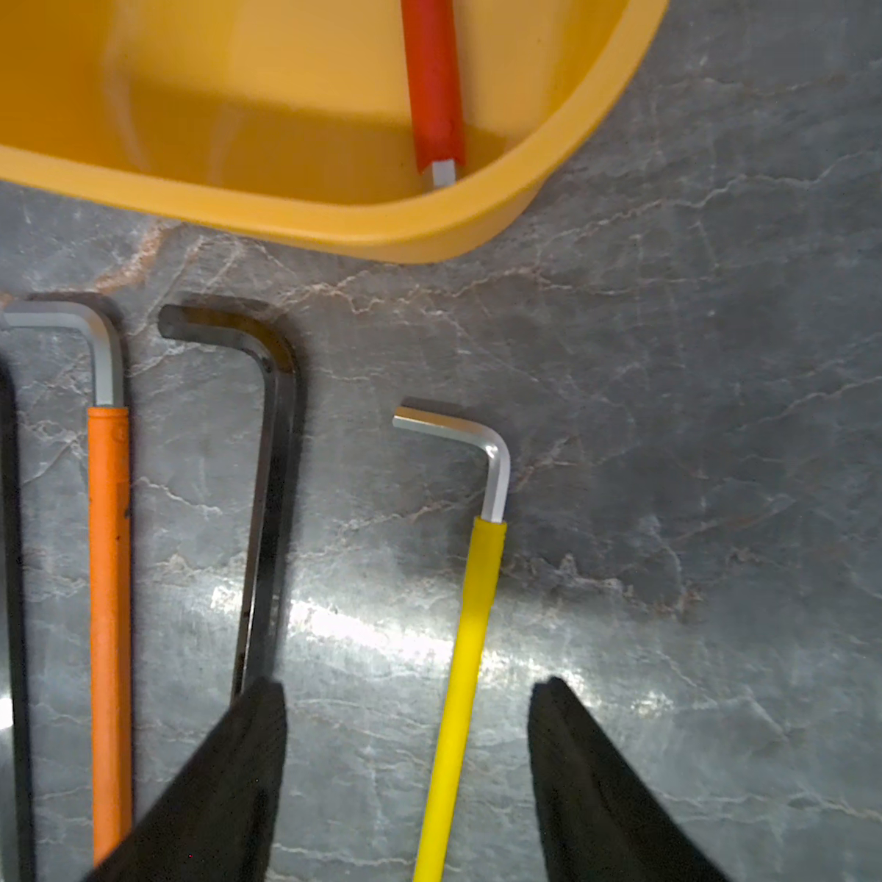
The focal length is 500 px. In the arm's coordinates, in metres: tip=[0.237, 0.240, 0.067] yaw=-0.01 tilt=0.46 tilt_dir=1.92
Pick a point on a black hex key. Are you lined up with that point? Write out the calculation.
Black hex key: at (274, 497)
Where the gripper would land: (432, 601)
Error right in the picture ≈ -0.047 m
Error up in the picture ≈ 0.031 m
Picture right, in the arm's axes = (cos(yaw), sin(yaw)) = (cos(-0.01), sin(-0.01)) = (1.000, -0.010)
Picture up, in the arm's axes = (-sin(yaw), cos(yaw)) = (0.010, 1.000)
Move = error right × picture right + error up × picture up = -0.047 × (1.000, -0.010) + 0.031 × (0.010, 1.000) = (-0.047, 0.031) m
New position = tip + move = (0.237, 0.240) + (-0.047, 0.031) = (0.190, 0.271) m
Distance to move = √((-0.047)² + 0.031²) = 0.056 m
Lined up (within 0.02 m)? 0.056 ≥ 0.02, so no
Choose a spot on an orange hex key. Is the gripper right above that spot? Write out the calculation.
Orange hex key: at (109, 574)
Where the gripper would land: (432, 601)
Error right in the picture ≈ -0.104 m
Error up in the picture ≈ 0.005 m
Picture right, in the arm's axes = (cos(yaw), sin(yaw)) = (cos(-0.01), sin(-0.01)) = (1.000, -0.010)
Picture up, in the arm's axes = (-sin(yaw), cos(yaw)) = (0.010, 1.000)
Move = error right × picture right + error up × picture up = -0.104 × (1.000, -0.010) + 0.005 × (0.010, 1.000) = (-0.104, 0.006) m
New position = tip + move = (0.237, 0.240) + (-0.104, 0.006) = (0.133, 0.246) m
Distance to move = √((-0.104)² + 0.006²) = 0.104 m
Lined up (within 0.02 m)? 0.104 ≥ 0.02, so no
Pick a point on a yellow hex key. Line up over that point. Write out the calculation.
Yellow hex key: at (464, 648)
Where the gripper would land: (432, 601)
Error right in the picture ≈ 0.010 m
Error up in the picture ≈ -0.010 m
Picture right, in the arm's axes = (cos(yaw), sin(yaw)) = (cos(-0.01), sin(-0.01)) = (1.000, -0.010)
Picture up, in the arm's axes = (-sin(yaw), cos(yaw)) = (0.010, 1.000)
Move = error right × picture right + error up × picture up = 0.010 × (1.000, -0.010) + (-0.010) × (0.010, 1.000) = (0.010, -0.010) m
New position = tip + move = (0.237, 0.240) + (0.010, -0.010) = (0.247, 0.230) m
Distance to move = √(0.010² + (-0.010)²) = 0.014 m
Lined up before moving (within 0.02 m)? 0.014 < 0.02, so yes
